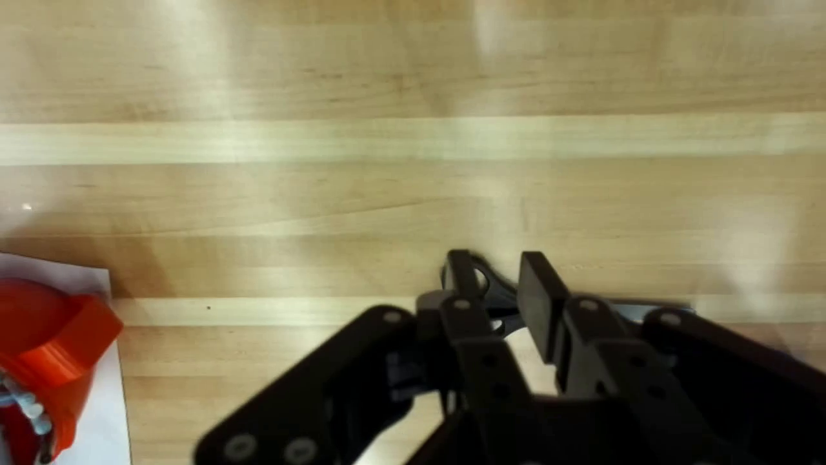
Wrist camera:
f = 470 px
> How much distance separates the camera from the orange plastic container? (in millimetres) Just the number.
285
